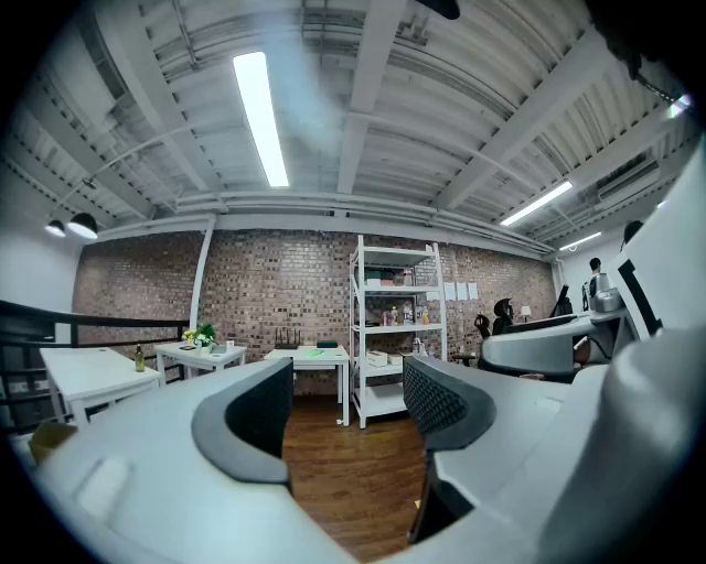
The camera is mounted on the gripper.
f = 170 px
- depth reading for the spot at (292, 289): 7 feet
- depth margin the spot at (374, 281) over the spot at (279, 379): 5 feet
- depth separation the spot at (278, 408) to the spot at (494, 214): 9 feet
